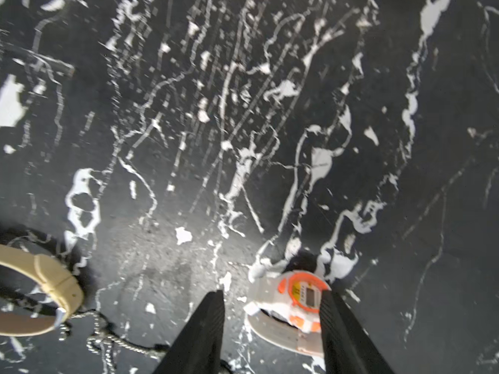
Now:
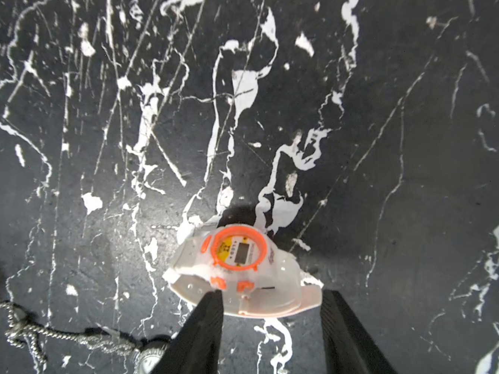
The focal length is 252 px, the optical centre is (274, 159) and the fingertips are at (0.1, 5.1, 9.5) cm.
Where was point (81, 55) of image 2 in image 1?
[198, 120]
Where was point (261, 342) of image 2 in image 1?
out of view
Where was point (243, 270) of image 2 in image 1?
[317, 313]
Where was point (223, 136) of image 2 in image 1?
[299, 197]
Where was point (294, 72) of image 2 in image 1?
[361, 156]
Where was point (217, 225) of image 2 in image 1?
[284, 269]
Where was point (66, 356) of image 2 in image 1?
[133, 368]
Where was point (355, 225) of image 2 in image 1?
[399, 285]
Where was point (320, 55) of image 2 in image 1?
[383, 145]
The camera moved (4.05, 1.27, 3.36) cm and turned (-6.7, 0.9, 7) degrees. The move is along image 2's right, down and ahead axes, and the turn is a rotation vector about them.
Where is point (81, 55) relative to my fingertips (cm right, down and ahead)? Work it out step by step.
Same point in image 1: (198, 120)
Lens distortion: small
With the camera's turn undone = (198, 120) rotated by (6.7, -0.9, -7) degrees = (186, 99)
Shift in x = 186 - 81 = 105 px
Pixels from centre = 186 - 274 = -88 px
Depth = (focal length × move right - pixels from centre × move ahead) / shift = (252 × 4.05 - (-88) × 3.36) / 105 = (1020.6 - (-295.68)) / 105 = 1316.28 / 105 = 12.5 cm
Right of the camera ≈ -9.6 cm
Down from the camera ≈ -4.9 cm
Offset = (right, down, depth) - fingertips = (-9.6, -4.9, 12.5) - (0.1, 5.1, 9.5) = (-9.7, -10.0, 3.0) cm
Is that point where the fingertips would close? no
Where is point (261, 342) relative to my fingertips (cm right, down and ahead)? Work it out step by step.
Same point in image 1: out of view, so can't triangulate
Depth by eye ≈ 14.2 cm
Right of the camera ≈ -0.7 cm
Down from the camera ≈ 9.6 cm
Offset = (right, down, depth) - fingertips = (-0.7, 9.6, 14.2) - (0.1, 5.1, 9.5) = (-0.8, 4.5, 4.7) cm
Is that point where the fingertips would close? no
